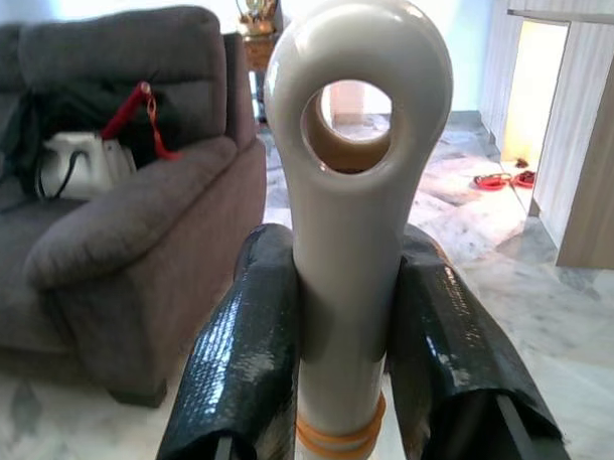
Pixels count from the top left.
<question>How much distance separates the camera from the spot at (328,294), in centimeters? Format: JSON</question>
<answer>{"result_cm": 7.6}</answer>
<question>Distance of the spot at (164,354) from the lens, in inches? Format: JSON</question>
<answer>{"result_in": 38.3}</answer>
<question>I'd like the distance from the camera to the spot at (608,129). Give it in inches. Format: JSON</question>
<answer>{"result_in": 45.8}</answer>
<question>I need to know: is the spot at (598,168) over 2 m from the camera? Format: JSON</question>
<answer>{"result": false}</answer>
